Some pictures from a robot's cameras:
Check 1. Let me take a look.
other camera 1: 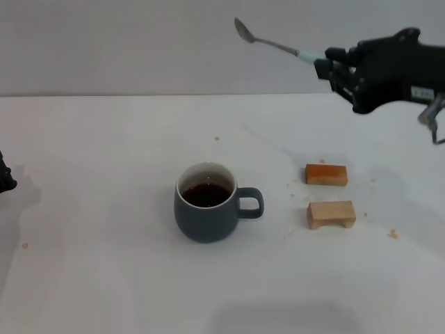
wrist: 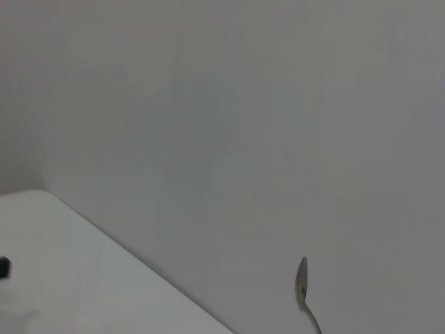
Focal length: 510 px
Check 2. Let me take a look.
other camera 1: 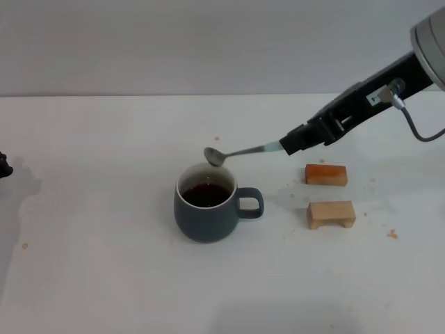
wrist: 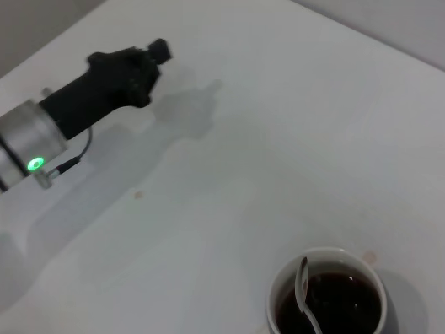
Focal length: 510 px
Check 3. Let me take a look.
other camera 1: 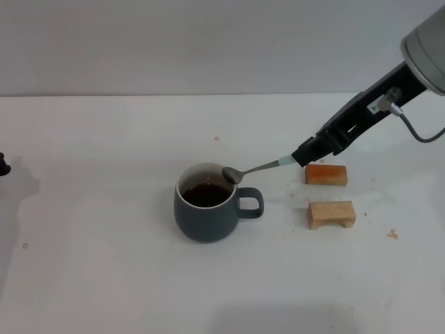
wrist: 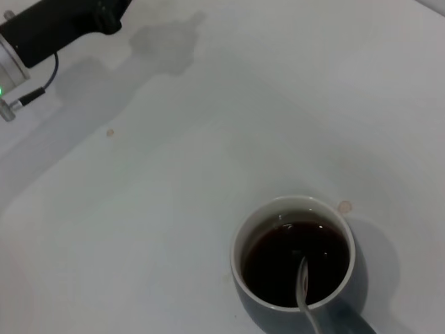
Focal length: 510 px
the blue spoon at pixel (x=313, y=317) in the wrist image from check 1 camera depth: 20.8 inches.
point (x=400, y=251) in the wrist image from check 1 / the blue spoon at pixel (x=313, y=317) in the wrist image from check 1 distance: 5.3 inches.
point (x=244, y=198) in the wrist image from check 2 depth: 20.1 inches.
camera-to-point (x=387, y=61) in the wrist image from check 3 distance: 19.1 inches.
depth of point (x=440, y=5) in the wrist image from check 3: 19.0 inches.
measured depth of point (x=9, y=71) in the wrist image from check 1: 35.6 inches.
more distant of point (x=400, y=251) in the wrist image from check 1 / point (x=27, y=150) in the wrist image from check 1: Point (x=27, y=150) in the wrist image from check 1.
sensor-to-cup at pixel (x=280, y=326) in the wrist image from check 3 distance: 13.3 inches.
